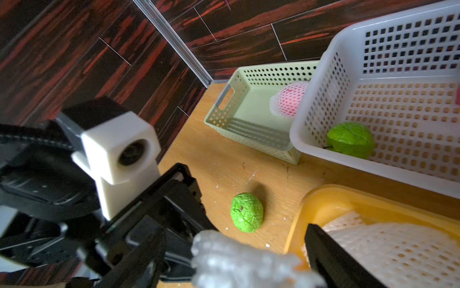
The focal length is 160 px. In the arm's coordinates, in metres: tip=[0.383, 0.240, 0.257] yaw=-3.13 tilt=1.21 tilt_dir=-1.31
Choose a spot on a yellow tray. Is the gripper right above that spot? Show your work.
Yellow tray: at (329, 201)
Where the gripper would land: (316, 264)
Offset right in the image ≈ 0.049 m
Offset up in the image ≈ 0.075 m
Image right, in the arm's axes = (cos(yaw), sin(yaw)) = (cos(-3.13), sin(-3.13)) = (-1.000, -0.012)
Image up, in the arm's axes = (-sin(yaw), cos(yaw)) = (0.012, -1.000)
Move = offset right · image right + offset up · image up = 0.049 · (-1.000, -0.012) + 0.075 · (0.012, -1.000) = (-0.048, -0.076) m
New position = tip + move = (0.383, 0.240) + (-0.048, -0.076) = (0.335, 0.164) m
Distance to move = √((-0.048)² + (-0.076)²) = 0.090 m
Lined up (within 0.02 m)? 0.090 ≥ 0.02, so no
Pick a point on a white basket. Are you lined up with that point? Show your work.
White basket: at (385, 81)
Where the gripper would land: (316, 264)
Offset right in the image ≈ 0.216 m
Offset up in the image ≈ 0.275 m
Image right, in the arm's axes = (cos(yaw), sin(yaw)) = (cos(-3.13), sin(-3.13)) = (-1.000, -0.012)
Image up, in the arm's axes = (-sin(yaw), cos(yaw)) = (0.012, -1.000)
Move = offset right · image right + offset up · image up = 0.216 · (-1.000, -0.012) + 0.275 · (0.012, -1.000) = (-0.213, -0.278) m
New position = tip + move = (0.383, 0.240) + (-0.213, -0.278) = (0.170, -0.038) m
Distance to move = √((-0.213)² + (-0.278)²) = 0.350 m
Lined up (within 0.02 m)? 0.350 ≥ 0.02, so no
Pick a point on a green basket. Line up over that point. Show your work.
Green basket: at (245, 121)
Where the gripper would land: (316, 264)
Offset right in the image ≈ -0.104 m
Offset up in the image ≈ 0.341 m
Image right, in the arm's axes = (cos(yaw), sin(yaw)) = (cos(-3.13), sin(-3.13)) = (-1.000, -0.012)
Image up, in the arm's axes = (-sin(yaw), cos(yaw)) = (0.012, -1.000)
Move = offset right · image right + offset up · image up = -0.104 · (-1.000, -0.012) + 0.341 · (0.012, -1.000) = (0.108, -0.340) m
New position = tip + move = (0.383, 0.240) + (0.108, -0.340) = (0.491, -0.100) m
Distance to move = √(0.108² + (-0.340)²) = 0.357 m
Lined up before the move (within 0.02 m)? 0.357 ≥ 0.02, so no
